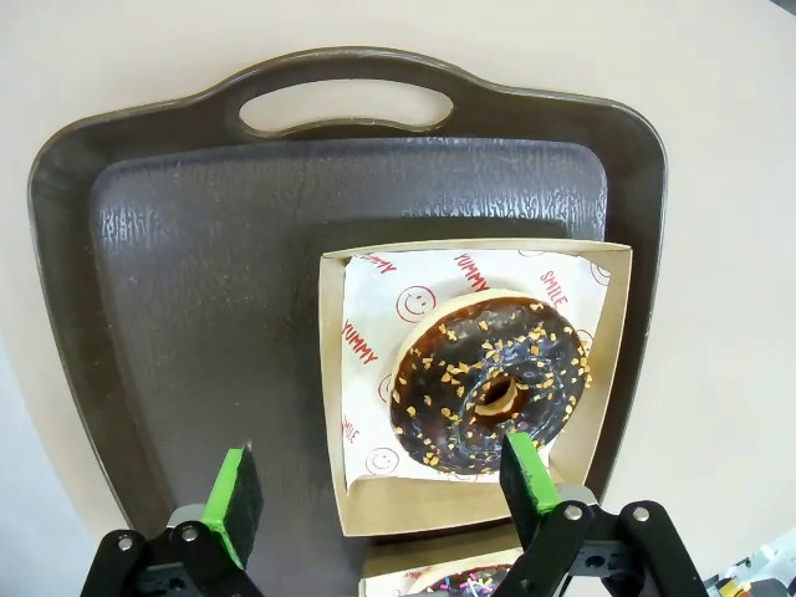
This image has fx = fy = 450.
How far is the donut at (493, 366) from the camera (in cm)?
19.7
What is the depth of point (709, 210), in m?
0.219
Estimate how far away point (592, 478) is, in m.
0.242
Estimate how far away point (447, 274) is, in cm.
18.4
